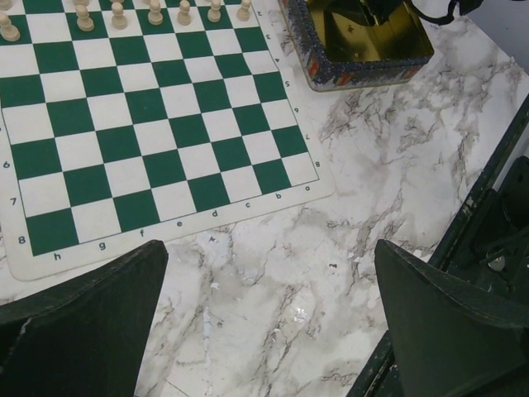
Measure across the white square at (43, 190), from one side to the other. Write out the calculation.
Real span ≈ 3.6 cm
Edges: (41, 176), (48, 212)
Apparent span = sqrt((48 - 41)^2 + (212 - 176)^2) = 37 px
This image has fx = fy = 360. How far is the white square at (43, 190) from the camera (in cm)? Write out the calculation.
Depth = focal length * real span / apparent span = 360 * 3.6 / 37 = 35.0 cm
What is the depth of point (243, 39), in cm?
45.4
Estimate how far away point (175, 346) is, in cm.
33.0
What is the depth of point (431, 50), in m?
0.48
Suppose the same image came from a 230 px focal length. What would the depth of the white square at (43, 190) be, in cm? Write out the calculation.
Depth = focal length * real span / apparent span = 230 * 3.6 / 37 = 22.4 cm
